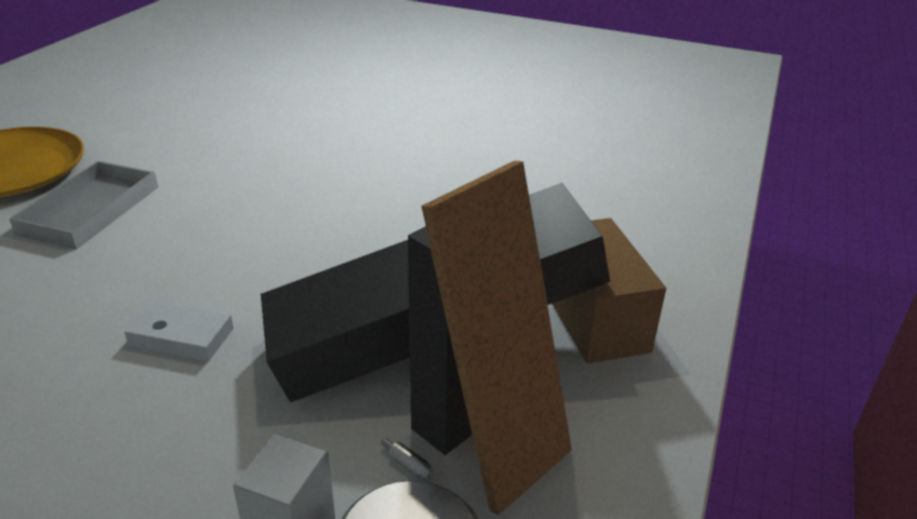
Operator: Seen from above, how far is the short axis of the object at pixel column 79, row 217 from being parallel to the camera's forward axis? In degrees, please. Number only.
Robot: 72
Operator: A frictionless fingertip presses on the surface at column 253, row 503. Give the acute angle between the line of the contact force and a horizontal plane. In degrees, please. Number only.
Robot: 0
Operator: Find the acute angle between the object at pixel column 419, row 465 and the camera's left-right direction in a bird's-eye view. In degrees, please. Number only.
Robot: 40
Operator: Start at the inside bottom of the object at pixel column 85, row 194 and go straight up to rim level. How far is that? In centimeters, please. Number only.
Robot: 1.6
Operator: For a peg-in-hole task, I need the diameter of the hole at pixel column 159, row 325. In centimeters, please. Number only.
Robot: 1.2
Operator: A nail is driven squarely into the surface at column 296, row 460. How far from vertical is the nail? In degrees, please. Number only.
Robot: 0
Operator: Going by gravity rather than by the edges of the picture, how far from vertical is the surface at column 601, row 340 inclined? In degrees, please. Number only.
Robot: 0
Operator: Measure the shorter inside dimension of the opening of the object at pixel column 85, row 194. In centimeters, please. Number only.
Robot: 6.5
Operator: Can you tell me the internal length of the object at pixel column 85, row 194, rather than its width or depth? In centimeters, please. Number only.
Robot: 11.7
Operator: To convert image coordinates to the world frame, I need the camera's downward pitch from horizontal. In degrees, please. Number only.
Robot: 35
